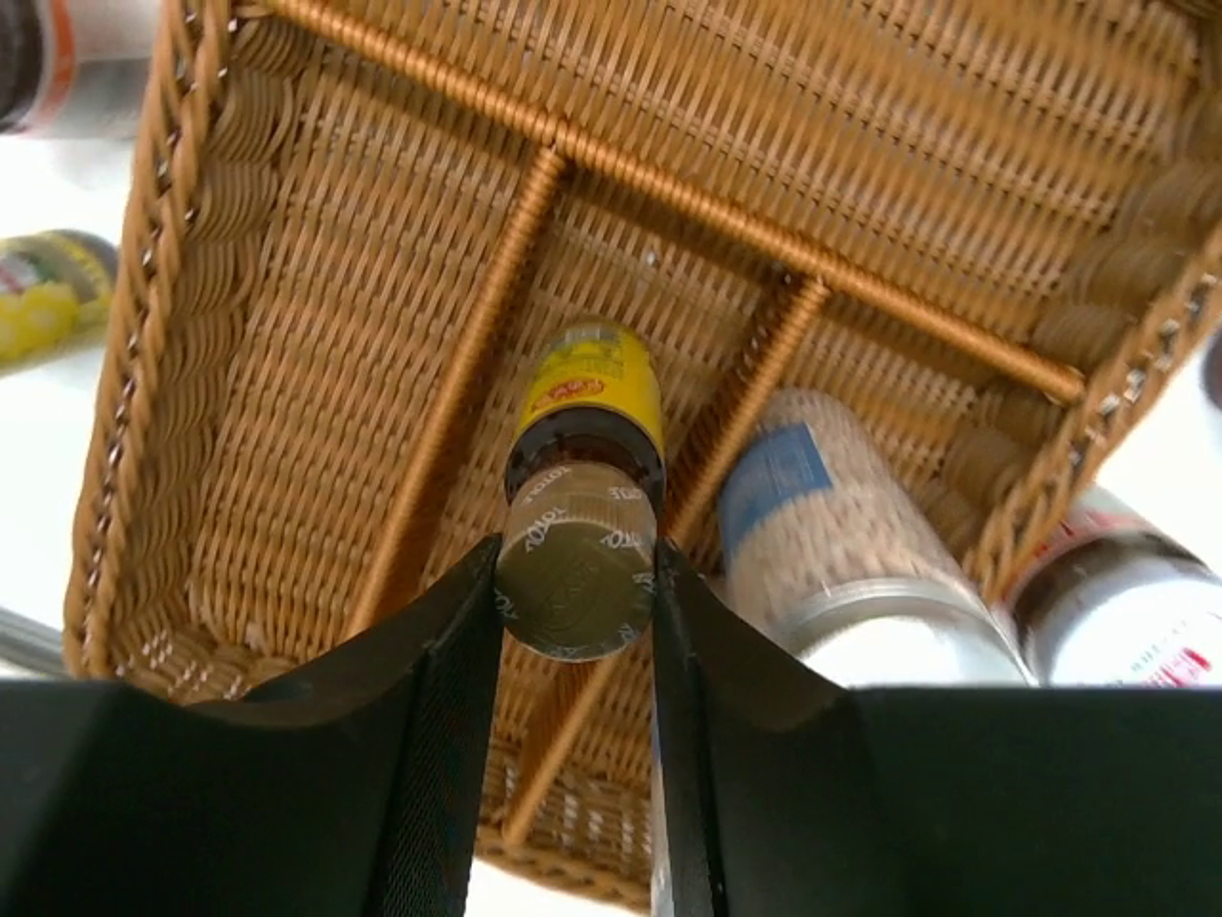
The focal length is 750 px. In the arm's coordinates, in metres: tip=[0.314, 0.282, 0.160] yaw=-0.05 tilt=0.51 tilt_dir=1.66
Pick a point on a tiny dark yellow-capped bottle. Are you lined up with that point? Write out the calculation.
Tiny dark yellow-capped bottle: at (583, 472)
Going straight down, the gripper lands at: (579, 552)
Offset right in the picture ≈ 0.000 m
Offset up in the picture ≈ 0.016 m
Picture right, in the arm's axes = (cos(yaw), sin(yaw)) = (cos(-0.05), sin(-0.05)) = (0.999, -0.050)
Picture up, in the arm's axes = (-sin(yaw), cos(yaw)) = (0.050, 0.999)
Move = offset right × picture right + offset up × picture up = 0.000 × (0.999, -0.050) + 0.016 × (0.050, 0.999) = (0.001, 0.016) m
Goal = tip + move = (0.314, 0.282) + (0.001, 0.016) = (0.315, 0.298) m
Distance to move = √(0.001² + 0.016²) = 0.016 m
Lined up (within 0.02 m)? 0.016 < 0.02, so yes
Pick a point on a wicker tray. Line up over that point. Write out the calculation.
Wicker tray: at (940, 214)
Going straight down, the gripper lands at: (579, 552)
Offset right in the picture ≈ 0.106 m
Offset up in the picture ≈ 0.057 m
Picture right, in the arm's axes = (cos(yaw), sin(yaw)) = (cos(-0.05), sin(-0.05)) = (0.999, -0.050)
Picture up, in the arm's axes = (-sin(yaw), cos(yaw)) = (0.050, 0.999)
Move = offset right × picture right + offset up × picture up = 0.106 × (0.999, -0.050) + 0.057 × (0.050, 0.999) = (0.109, 0.052) m
Goal = tip + move = (0.314, 0.282) + (0.109, 0.052) = (0.423, 0.334) m
Distance to move = √(0.109² + 0.052²) = 0.121 m
Lined up before the move (within 0.02 m)? 0.121 ≥ 0.02, so no
